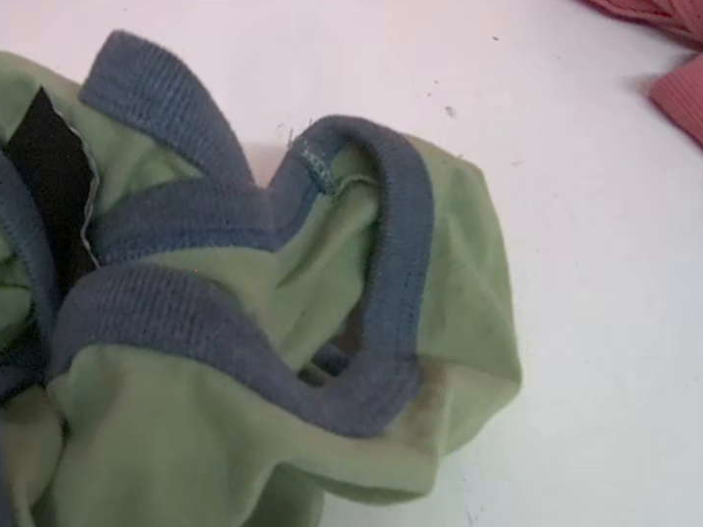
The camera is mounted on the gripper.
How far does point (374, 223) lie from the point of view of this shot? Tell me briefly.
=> Roughly 0.186 m.
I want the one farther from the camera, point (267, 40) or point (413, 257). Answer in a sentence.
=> Point (267, 40) lies farther out.
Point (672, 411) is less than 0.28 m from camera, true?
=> yes
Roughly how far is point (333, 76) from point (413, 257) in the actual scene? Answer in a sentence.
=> I get 0.127 m.
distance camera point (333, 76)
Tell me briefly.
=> 0.288 m, roughly.
